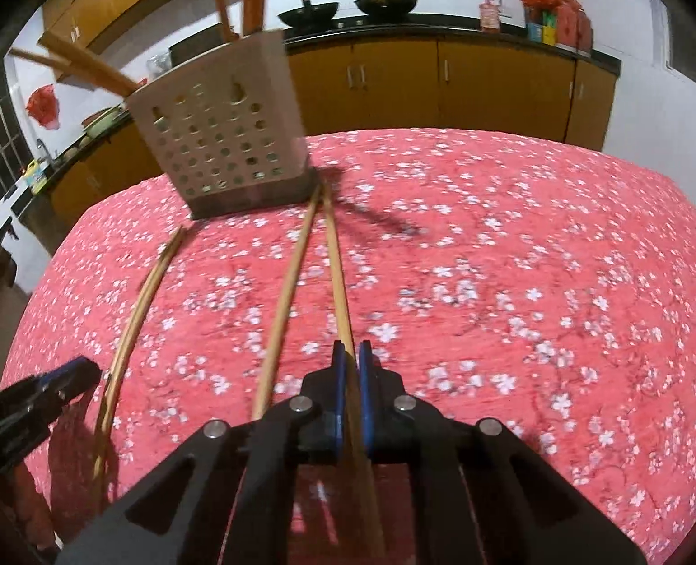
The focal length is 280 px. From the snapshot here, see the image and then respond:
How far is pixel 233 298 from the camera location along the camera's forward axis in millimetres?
171

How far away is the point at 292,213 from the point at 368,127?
3.970 ft

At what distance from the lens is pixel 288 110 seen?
0.178 m

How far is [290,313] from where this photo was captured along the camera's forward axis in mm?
158

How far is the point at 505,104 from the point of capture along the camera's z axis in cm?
101.2

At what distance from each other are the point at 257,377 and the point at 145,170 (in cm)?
183.7

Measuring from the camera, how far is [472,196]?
203 millimetres

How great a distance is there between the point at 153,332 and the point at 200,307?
0.046m

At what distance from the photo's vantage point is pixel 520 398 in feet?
0.350

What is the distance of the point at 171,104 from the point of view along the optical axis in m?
0.144

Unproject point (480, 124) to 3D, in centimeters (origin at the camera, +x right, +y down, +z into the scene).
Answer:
(67.3, -80.7, 113.3)

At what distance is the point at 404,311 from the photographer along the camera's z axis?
0.486 feet

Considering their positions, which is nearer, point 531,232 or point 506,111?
point 531,232

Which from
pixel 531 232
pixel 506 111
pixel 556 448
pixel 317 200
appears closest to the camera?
pixel 556 448

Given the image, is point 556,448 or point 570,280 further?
point 570,280

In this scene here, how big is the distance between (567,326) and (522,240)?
0.072 metres

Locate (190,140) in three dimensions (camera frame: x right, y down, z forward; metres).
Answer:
(-0.126, -0.113, 0.174)

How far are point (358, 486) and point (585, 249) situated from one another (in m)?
0.218

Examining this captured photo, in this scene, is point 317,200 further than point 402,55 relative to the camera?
No

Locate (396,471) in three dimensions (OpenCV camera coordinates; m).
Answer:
(0.021, 0.082, 0.099)

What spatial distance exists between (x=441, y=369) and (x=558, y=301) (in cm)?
8.8

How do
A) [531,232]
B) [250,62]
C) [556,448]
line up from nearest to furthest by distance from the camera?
[556,448], [250,62], [531,232]

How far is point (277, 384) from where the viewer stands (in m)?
0.132
